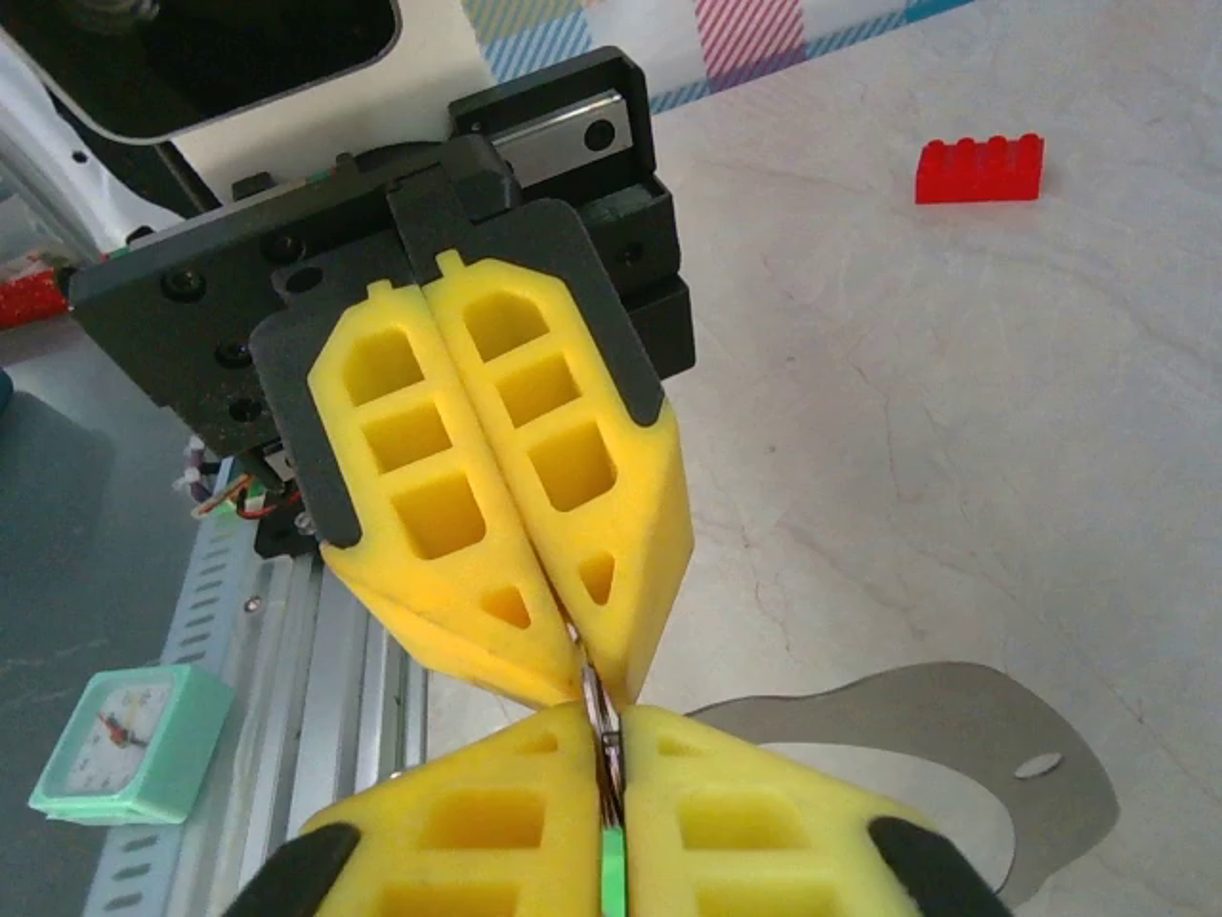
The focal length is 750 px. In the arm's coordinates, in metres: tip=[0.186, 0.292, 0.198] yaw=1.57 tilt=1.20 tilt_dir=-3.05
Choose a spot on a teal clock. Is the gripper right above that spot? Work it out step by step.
Teal clock: pixel (115, 746)
Spot straight below the gripper: below the picture
Offset right in the picture: about -0.263 m
Offset up in the picture: about 0.089 m
Picture right, in the arm's axes = (cos(yaw), sin(yaw)) = (cos(1.57), sin(1.57)) = (0.001, 1.000)
Picture up, in the arm's axes = (-sin(yaw), cos(yaw)) = (-1.000, 0.001)
Move = offset right * picture right + offset up * picture up = -0.263 * (0.001, 1.000) + 0.089 * (-1.000, 0.001) = (-0.089, -0.263) m
New position = tip + move = (0.186, 0.292) + (-0.089, -0.263) = (0.097, 0.029) m
Distance to move = sqrt((-0.089)^2 + (-0.263)^2) = 0.278 m
Lined up (within 0.02 m)? 0.278 >= 0.02, so no
